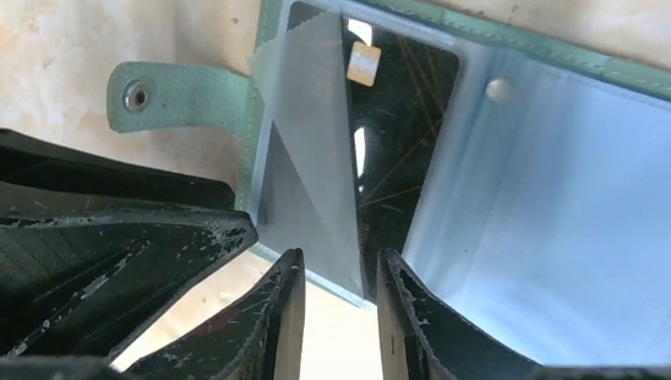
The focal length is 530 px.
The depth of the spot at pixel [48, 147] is 169 mm.
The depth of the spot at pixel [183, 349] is 80 mm.
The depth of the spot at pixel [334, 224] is 179 mm.
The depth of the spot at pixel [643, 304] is 141 mm.
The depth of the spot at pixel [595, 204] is 139 mm.
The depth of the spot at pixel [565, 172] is 141 mm.
